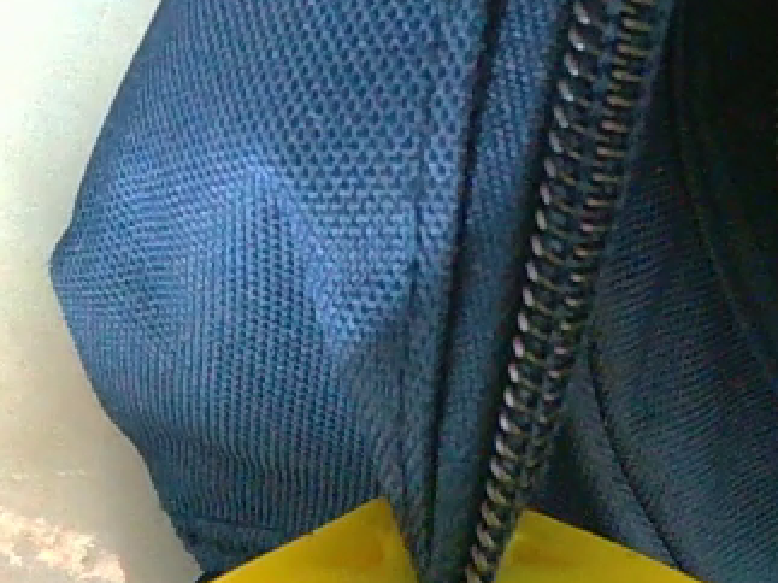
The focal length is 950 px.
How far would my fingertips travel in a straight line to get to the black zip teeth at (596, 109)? It's 5.1cm.
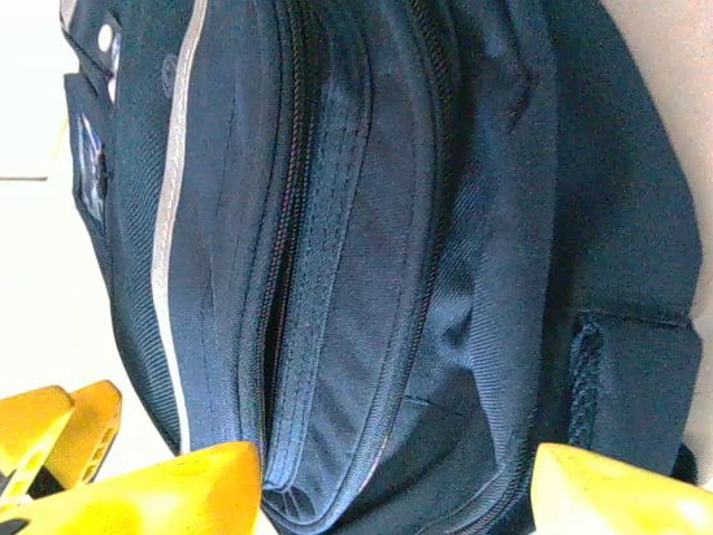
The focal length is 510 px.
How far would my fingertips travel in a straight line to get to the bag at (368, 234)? It's 6.4cm.
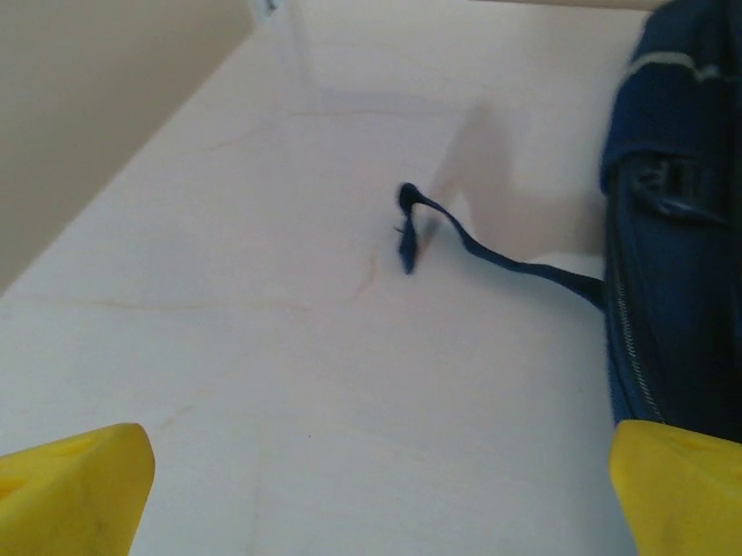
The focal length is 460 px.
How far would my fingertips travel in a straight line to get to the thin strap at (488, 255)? It's 14.0cm.
